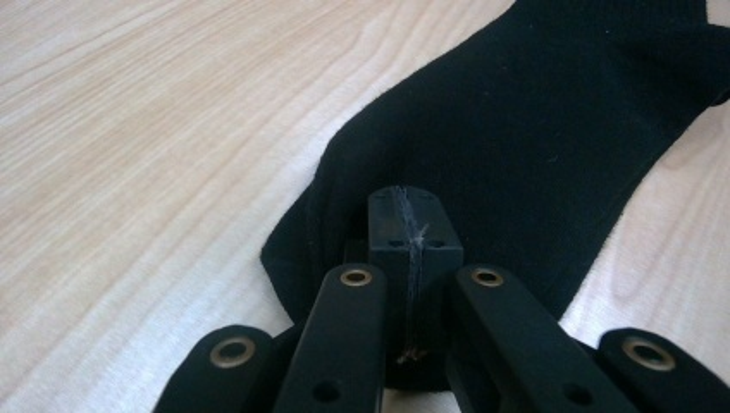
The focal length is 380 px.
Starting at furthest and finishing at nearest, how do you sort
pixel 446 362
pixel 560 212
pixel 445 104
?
1. pixel 445 104
2. pixel 560 212
3. pixel 446 362

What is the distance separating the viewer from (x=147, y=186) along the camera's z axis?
4.82 inches

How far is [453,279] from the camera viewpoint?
0.243 ft

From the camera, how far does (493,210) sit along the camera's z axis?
10.5 centimetres

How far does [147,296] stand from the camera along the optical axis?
105 mm

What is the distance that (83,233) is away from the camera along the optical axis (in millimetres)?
114

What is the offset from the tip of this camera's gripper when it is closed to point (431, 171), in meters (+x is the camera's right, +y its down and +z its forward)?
(0.011, -0.018, 0.001)

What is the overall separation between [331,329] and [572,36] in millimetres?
168

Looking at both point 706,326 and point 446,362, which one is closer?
point 446,362

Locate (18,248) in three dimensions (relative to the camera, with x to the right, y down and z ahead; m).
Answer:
(-0.104, 0.012, 0.111)

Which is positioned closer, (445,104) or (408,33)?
(445,104)

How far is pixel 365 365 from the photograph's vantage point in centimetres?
5.2

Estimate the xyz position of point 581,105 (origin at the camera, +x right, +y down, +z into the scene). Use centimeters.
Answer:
(7.8, -3.7, 13.4)

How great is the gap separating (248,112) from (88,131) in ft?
0.185

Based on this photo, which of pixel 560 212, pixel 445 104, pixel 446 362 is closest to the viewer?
pixel 446 362

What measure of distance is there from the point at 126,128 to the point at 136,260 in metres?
0.053

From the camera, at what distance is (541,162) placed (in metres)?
0.116

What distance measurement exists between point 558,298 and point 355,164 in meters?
0.064

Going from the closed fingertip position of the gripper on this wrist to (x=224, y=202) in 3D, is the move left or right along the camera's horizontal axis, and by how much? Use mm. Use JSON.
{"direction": "left", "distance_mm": 55}

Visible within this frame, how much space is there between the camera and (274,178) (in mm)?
126

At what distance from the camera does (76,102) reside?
0.139 m

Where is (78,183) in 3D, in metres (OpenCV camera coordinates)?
(-0.095, -0.008, 0.122)

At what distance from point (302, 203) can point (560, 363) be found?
0.244 ft

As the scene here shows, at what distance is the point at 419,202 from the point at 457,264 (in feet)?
0.073

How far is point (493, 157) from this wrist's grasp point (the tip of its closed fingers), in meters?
0.038

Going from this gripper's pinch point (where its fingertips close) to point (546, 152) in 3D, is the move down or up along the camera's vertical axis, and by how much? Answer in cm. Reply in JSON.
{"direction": "up", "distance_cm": 2.5}

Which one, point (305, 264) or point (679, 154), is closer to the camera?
point (305, 264)
